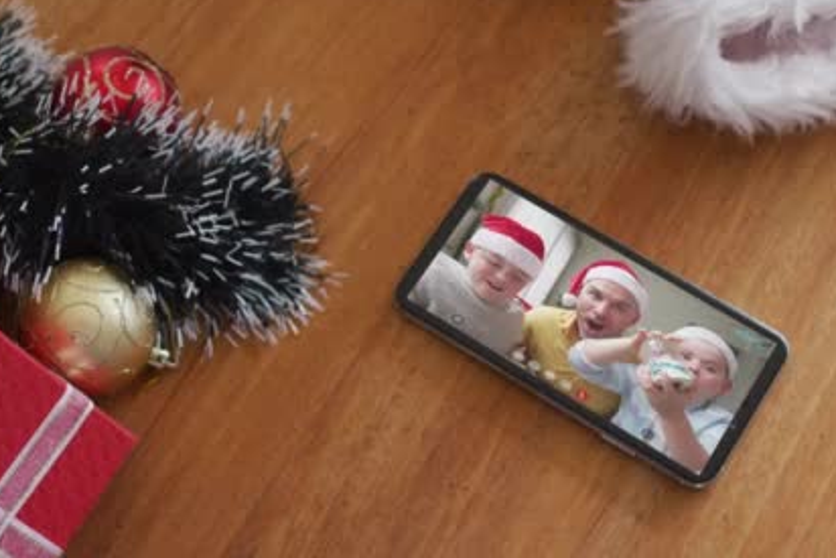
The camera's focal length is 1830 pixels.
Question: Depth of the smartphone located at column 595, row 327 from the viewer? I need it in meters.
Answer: 0.802 meters

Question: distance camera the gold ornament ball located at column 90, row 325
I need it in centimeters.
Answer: 74.6 centimeters

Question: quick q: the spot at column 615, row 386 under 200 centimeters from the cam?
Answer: yes

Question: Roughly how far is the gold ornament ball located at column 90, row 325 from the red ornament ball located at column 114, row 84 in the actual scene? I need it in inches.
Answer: 4.1 inches

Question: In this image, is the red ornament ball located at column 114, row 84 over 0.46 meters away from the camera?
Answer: yes

